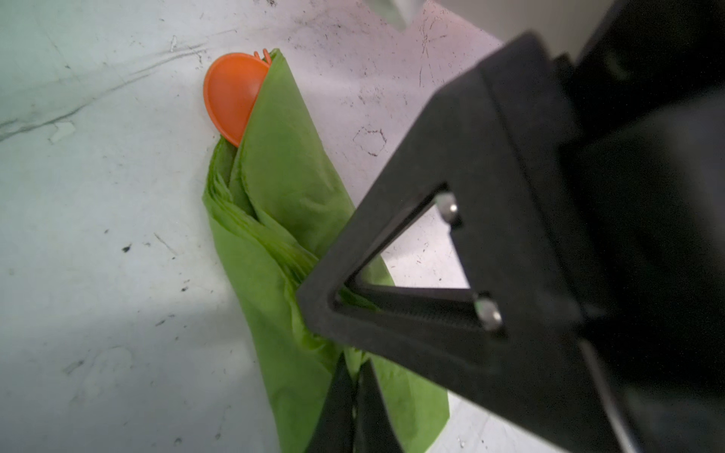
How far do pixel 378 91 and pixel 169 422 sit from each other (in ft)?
0.670

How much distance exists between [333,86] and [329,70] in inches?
0.48

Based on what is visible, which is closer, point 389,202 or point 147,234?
point 389,202

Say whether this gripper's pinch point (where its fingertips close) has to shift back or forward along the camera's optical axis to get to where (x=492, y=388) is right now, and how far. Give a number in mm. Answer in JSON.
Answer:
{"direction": "back", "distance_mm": 41}

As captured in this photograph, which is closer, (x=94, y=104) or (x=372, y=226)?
(x=372, y=226)

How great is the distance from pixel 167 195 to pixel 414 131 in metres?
0.116

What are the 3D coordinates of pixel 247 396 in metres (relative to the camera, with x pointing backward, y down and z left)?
(-0.108, 0.068, 0.046)

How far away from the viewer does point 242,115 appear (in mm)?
130

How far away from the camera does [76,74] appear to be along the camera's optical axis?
11.4 centimetres

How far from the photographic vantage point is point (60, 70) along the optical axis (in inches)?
4.43

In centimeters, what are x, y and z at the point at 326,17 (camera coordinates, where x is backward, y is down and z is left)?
(-18.7, -14.1, 2.1)

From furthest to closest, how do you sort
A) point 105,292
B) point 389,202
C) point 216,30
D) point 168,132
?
point 216,30
point 168,132
point 105,292
point 389,202

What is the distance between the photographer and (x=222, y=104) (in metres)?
0.126

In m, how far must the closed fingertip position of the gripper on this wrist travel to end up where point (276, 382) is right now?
0.038

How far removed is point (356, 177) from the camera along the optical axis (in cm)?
15.9

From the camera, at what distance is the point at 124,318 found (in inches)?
3.89

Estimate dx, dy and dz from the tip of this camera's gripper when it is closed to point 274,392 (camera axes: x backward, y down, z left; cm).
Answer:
(-1.5, 1.6, 3.4)

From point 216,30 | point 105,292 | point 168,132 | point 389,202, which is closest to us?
point 389,202

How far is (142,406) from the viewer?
0.094 metres

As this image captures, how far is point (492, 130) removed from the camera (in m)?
0.046

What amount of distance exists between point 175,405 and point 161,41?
6.38 inches

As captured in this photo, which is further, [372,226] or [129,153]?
[129,153]

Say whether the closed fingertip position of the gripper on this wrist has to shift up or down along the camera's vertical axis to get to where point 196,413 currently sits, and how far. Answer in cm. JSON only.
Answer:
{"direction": "down", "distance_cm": 1.9}

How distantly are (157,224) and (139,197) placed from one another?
13 millimetres

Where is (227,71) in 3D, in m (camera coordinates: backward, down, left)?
(-0.128, -0.071, 0.064)

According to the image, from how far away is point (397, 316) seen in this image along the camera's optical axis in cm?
7.5

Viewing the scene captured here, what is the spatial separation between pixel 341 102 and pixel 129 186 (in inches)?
4.82
